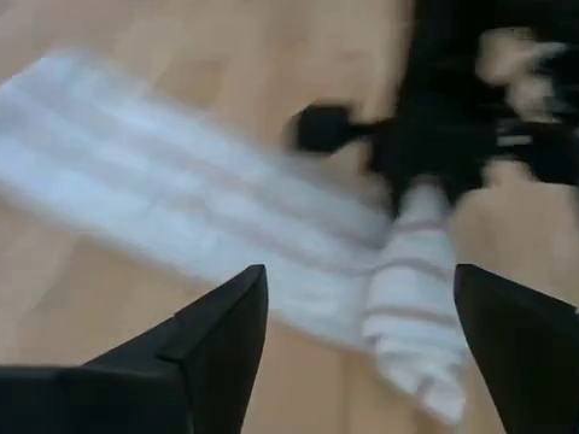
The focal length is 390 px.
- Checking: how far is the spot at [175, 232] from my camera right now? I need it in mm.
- 282 millimetres
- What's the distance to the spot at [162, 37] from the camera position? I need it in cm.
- 38 centimetres
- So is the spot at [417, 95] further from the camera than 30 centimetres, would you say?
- No
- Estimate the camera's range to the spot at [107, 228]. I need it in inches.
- 11 inches
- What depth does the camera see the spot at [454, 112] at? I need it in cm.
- 21 centimetres
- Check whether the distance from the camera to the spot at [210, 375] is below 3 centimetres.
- No
